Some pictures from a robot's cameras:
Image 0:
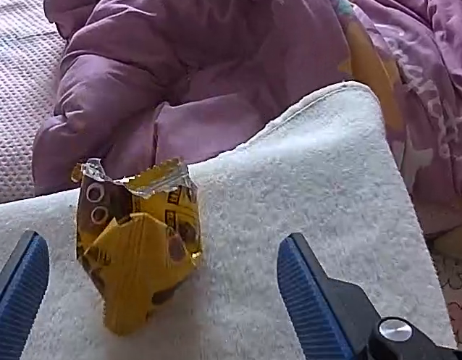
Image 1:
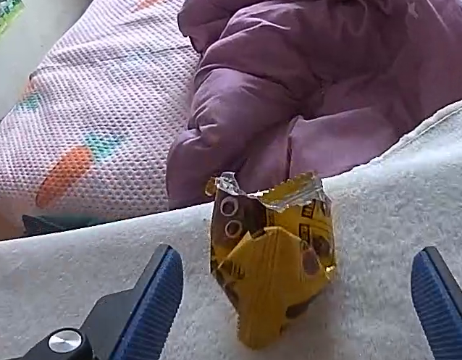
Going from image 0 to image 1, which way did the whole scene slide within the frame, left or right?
Right.
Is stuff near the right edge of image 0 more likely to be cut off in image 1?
Yes.
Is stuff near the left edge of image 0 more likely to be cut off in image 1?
No.
